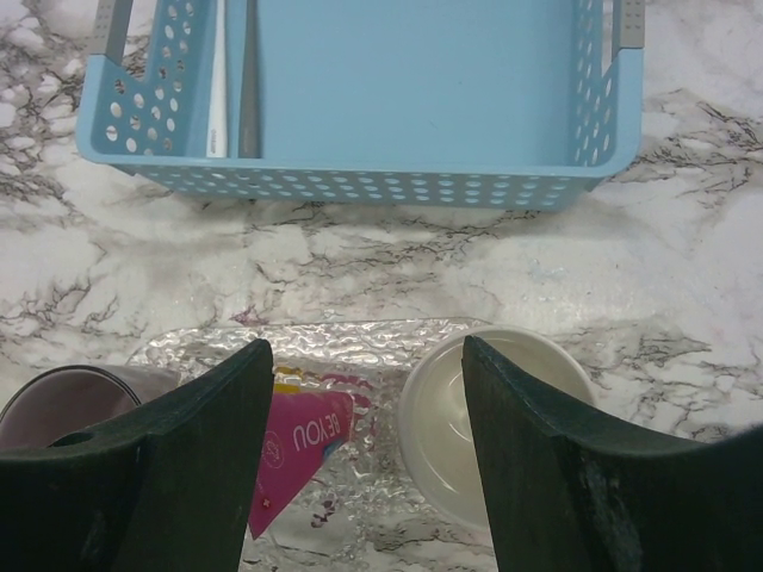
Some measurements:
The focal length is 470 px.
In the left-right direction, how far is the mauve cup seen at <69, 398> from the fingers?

Left by 168 mm

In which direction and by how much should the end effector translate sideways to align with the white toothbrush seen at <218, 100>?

Left by 113 mm

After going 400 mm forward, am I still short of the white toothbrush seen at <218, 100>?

Nope

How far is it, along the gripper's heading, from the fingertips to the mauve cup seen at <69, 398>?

Approximately 38 mm

